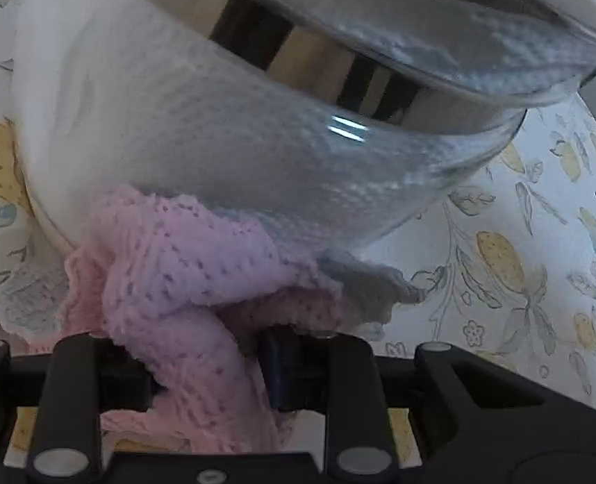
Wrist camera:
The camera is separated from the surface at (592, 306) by 33 centimetres.
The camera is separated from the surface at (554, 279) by 32 centimetres.
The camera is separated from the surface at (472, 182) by 32 centimetres.
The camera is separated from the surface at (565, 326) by 31 centimetres.
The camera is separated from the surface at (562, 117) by 42 centimetres.
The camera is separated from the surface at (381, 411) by 8 centimetres.
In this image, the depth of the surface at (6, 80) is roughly 19 centimetres.
